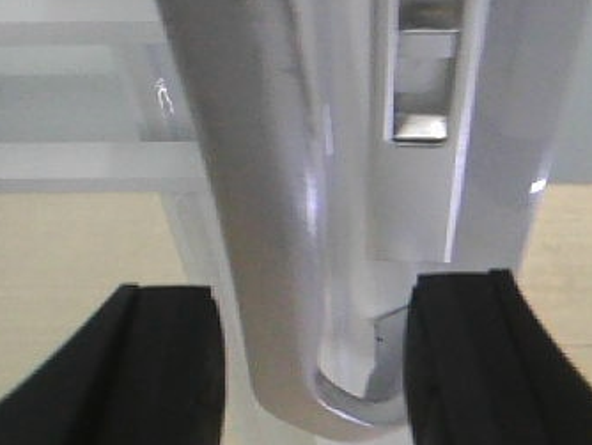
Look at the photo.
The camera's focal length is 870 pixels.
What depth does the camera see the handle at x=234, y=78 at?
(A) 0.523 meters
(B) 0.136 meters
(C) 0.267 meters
(B) 0.136 meters
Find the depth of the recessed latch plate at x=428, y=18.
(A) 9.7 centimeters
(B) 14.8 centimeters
(B) 14.8 centimeters
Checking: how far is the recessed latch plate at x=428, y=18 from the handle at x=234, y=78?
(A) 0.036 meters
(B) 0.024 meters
(A) 0.036 meters
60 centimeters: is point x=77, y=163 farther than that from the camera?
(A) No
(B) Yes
(A) No
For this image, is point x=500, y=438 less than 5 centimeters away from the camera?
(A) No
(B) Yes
(A) No
